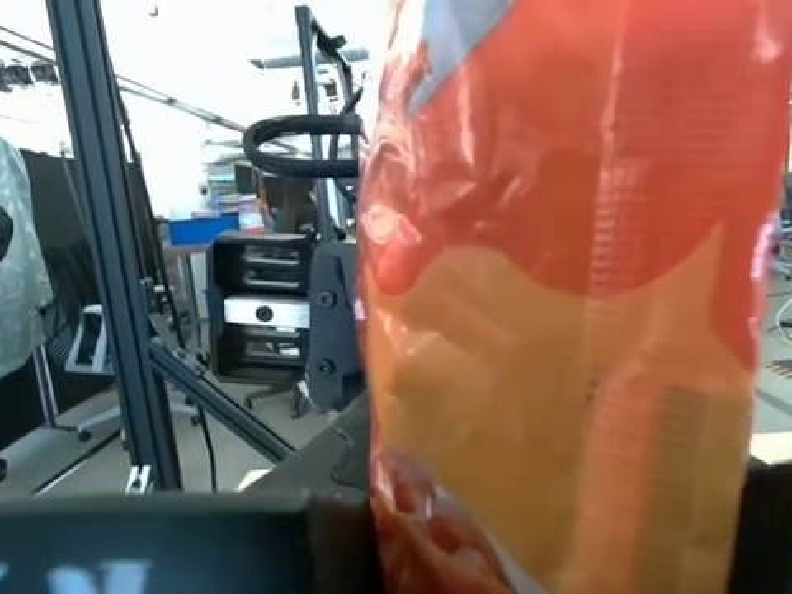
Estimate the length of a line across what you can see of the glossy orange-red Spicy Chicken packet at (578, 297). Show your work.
True span ~ 4.3 cm
Edges: (363, 297), (761, 297)
Span in the image = 761 - 363 = 398 px
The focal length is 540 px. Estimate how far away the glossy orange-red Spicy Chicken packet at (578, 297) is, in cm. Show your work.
Depth = focal length * true span / span in the image = 540 * 4.3 / 398 = 5.8 cm
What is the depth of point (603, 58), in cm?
5.3
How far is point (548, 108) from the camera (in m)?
0.055
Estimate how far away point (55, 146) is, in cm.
337.7
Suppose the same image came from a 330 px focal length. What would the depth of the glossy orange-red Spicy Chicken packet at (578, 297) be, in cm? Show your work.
Depth = focal length * true span / span in the image = 330 * 4.3 / 398 = 3.6 cm
